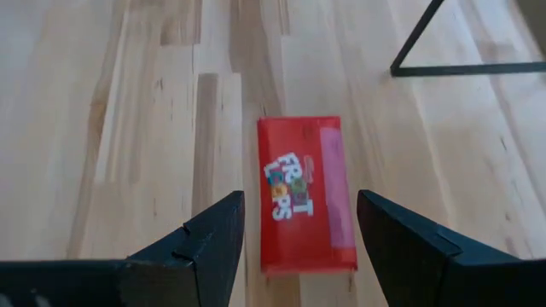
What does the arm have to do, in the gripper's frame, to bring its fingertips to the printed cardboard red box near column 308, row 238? Right: 2 mm, down: 16 mm and back: 3 mm.
